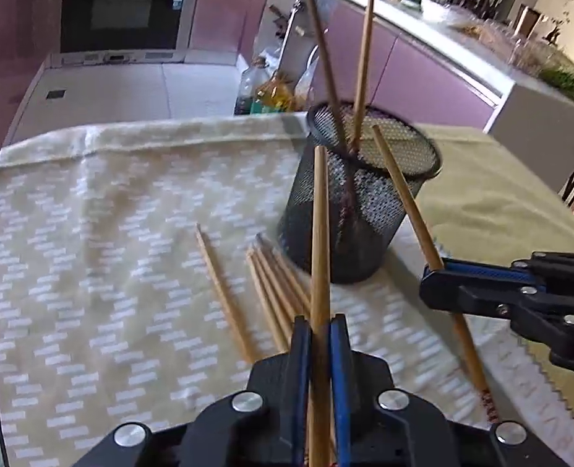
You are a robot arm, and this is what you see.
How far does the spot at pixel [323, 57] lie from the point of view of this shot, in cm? 22.7
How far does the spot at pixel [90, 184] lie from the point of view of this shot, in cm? 25.5
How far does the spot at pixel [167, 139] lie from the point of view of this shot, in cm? 30.9
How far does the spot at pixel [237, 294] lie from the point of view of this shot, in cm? 23.3
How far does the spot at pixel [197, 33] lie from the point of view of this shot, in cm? 210.6
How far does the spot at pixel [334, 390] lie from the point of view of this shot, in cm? 8.7
